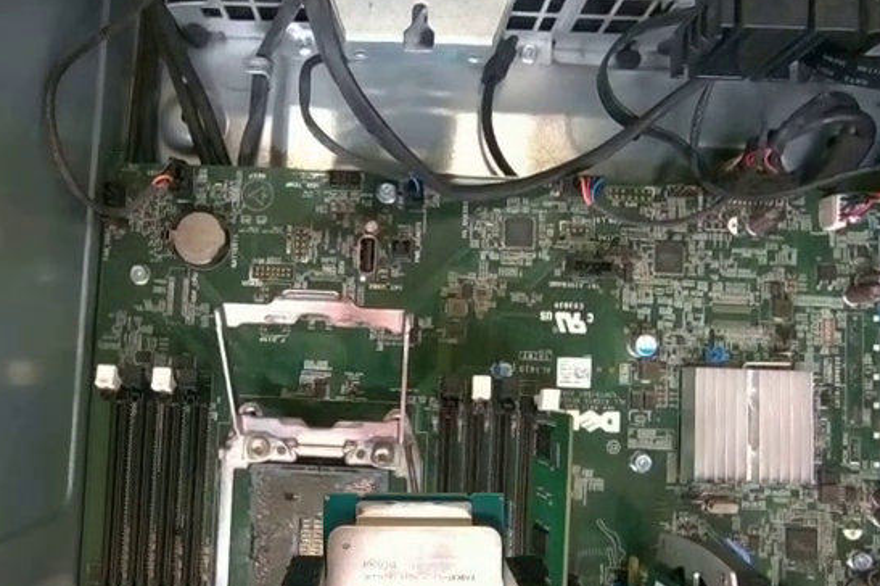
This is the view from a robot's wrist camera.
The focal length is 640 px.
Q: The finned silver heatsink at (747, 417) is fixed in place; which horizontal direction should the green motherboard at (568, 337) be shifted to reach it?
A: right
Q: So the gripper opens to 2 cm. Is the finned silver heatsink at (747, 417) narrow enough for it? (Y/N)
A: N
